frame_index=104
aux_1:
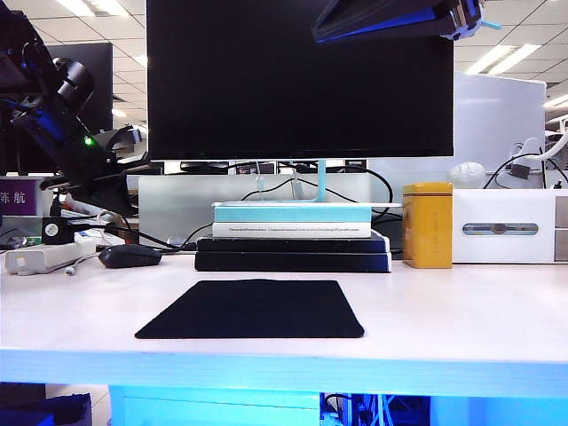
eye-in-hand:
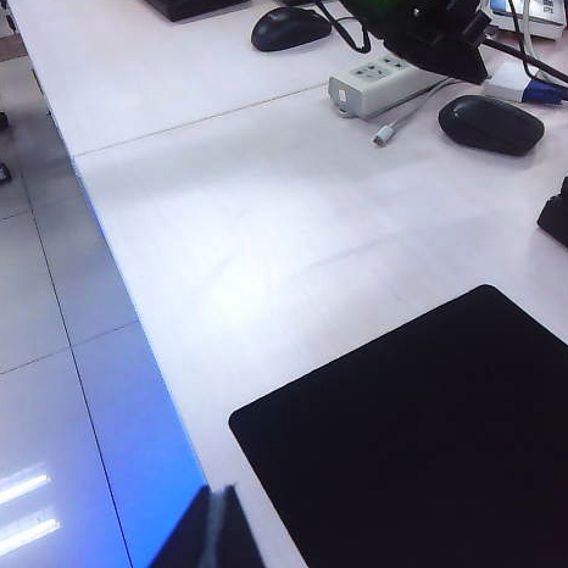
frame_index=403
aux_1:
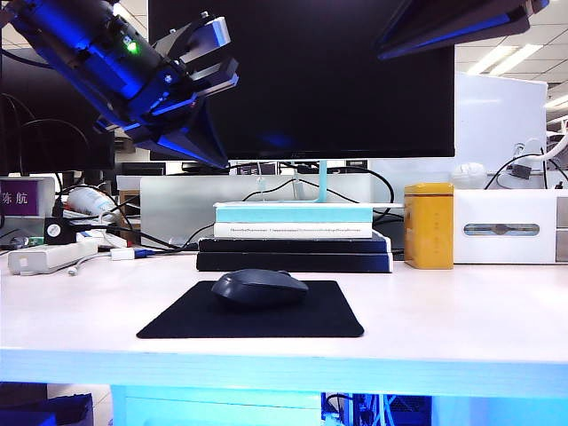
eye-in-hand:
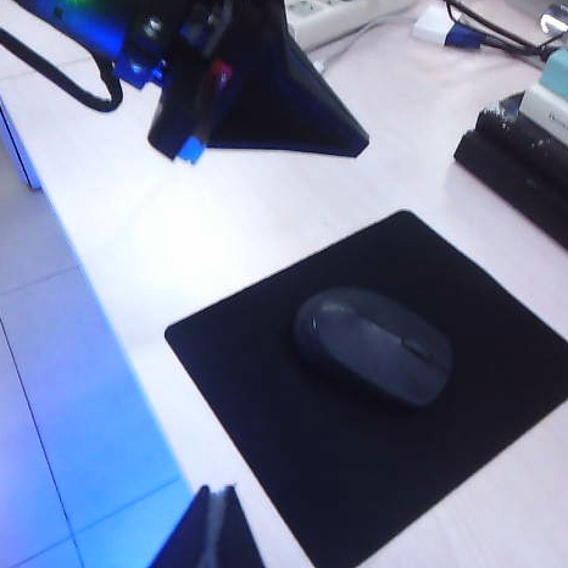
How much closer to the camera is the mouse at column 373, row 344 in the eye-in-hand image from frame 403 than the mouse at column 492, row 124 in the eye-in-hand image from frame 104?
197 millimeters
